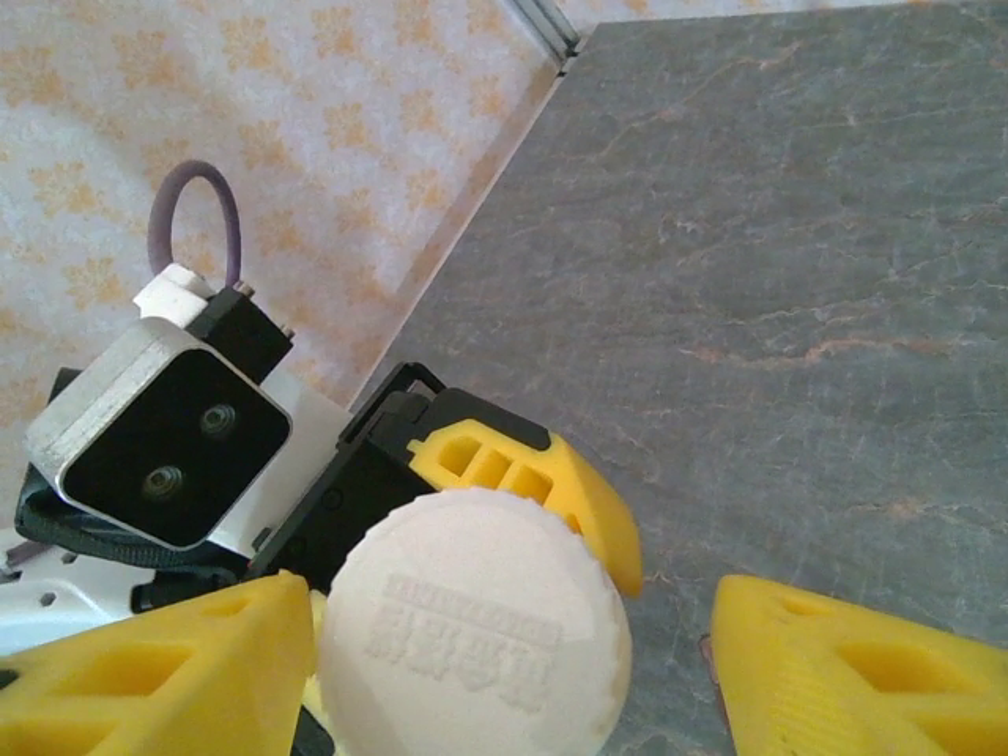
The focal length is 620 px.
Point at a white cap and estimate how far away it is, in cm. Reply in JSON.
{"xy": [474, 638], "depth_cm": 7.9}
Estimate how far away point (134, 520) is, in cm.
13.5
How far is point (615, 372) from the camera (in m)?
0.51
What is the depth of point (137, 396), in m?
0.13
